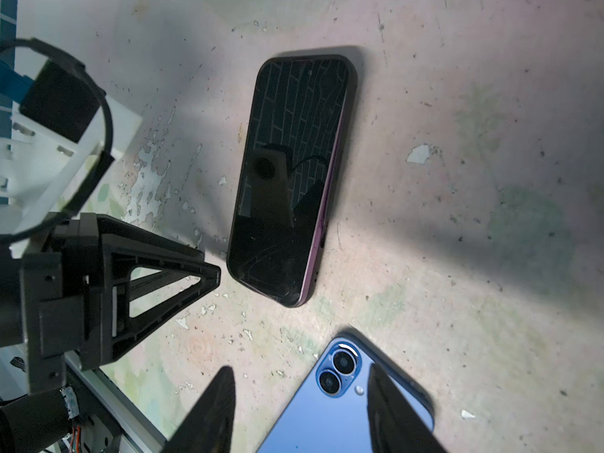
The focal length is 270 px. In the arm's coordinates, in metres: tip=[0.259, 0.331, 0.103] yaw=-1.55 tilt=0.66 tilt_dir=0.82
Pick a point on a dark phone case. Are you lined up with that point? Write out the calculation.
Dark phone case: at (320, 231)
Going straight down, the gripper lands at: (361, 306)
Error right in the image ≈ -0.023 m
Error up in the image ≈ 0.044 m
Image right, in the arm's axes = (cos(yaw), sin(yaw)) = (cos(-1.55), sin(-1.55)) = (0.021, -1.000)
Image up, in the arm's axes = (-sin(yaw), cos(yaw)) = (1.000, 0.021)
Move = error right × image right + error up × image up = -0.023 × (0.021, -1.000) + 0.044 × (1.000, 0.021) = (0.044, 0.024) m
Target = tip + move = (0.259, 0.331) + (0.044, 0.024) = (0.303, 0.355) m
Distance to move = √(0.044² + 0.024²) = 0.050 m
Lined up (within 0.02 m)? 0.050 ≥ 0.02, so no
